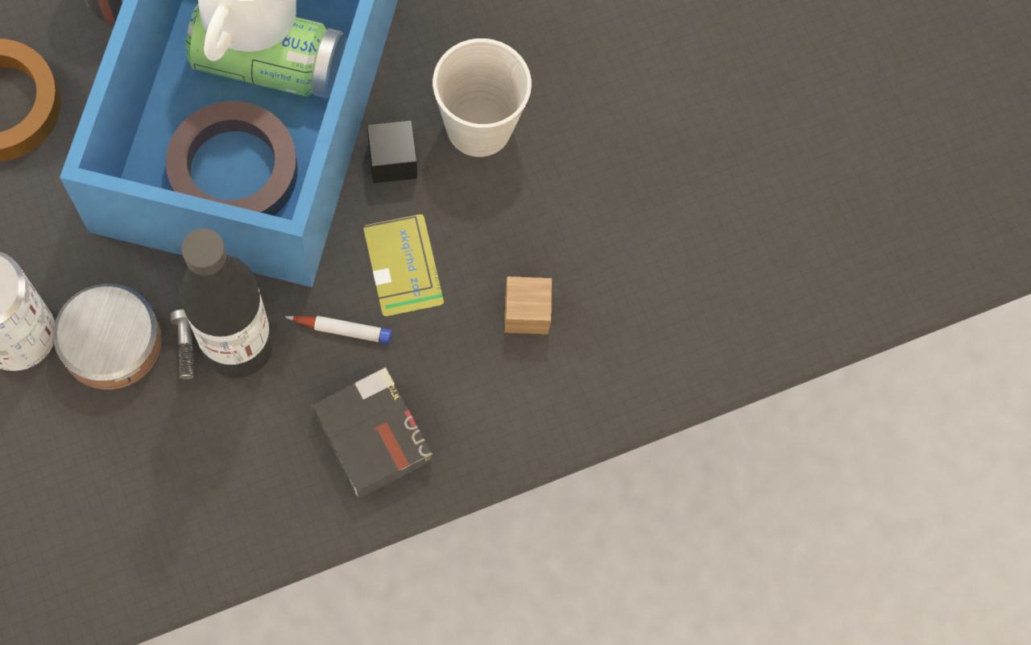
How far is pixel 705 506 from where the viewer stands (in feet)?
7.347

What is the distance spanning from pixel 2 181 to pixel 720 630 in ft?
3.826

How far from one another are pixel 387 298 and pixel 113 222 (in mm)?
239

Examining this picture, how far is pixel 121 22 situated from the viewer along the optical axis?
1.361m

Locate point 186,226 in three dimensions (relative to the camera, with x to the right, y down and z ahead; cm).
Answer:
(-27.0, -7.9, 135.3)

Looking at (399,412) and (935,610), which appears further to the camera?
(935,610)

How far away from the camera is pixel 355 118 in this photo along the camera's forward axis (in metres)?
1.436

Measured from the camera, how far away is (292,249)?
1.344m

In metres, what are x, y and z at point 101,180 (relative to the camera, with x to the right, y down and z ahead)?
(-0.331, -0.114, 1.317)

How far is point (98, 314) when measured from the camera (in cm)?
137.0

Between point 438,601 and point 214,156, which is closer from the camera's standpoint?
point 214,156

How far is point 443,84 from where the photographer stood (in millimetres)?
1424

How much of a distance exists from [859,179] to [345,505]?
21.41 inches

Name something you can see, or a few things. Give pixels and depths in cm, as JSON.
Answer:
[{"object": "cube", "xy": [527, 305], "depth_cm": 138.9}, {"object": "mug", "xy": [245, 24], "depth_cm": 137.4}]

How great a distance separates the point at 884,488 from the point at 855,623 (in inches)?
7.51

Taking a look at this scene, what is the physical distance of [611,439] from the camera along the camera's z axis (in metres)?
1.395

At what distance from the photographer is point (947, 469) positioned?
2.273 meters

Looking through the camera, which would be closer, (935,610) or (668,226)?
(668,226)
